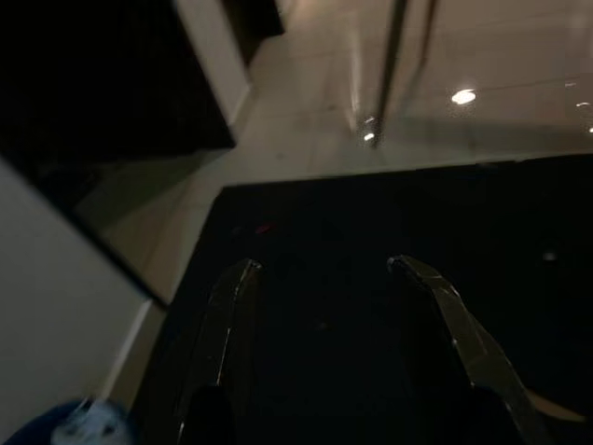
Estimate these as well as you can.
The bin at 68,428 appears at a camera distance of 65.4 cm.
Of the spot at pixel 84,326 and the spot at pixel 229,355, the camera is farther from the spot at pixel 84,326.
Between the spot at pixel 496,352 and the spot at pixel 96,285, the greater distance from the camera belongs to the spot at pixel 96,285.
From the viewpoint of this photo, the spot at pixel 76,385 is 82.1 cm away.
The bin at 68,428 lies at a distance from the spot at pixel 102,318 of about 27.3 cm.
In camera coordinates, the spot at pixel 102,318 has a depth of 88.5 cm.
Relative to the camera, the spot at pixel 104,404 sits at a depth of 68.7 cm.
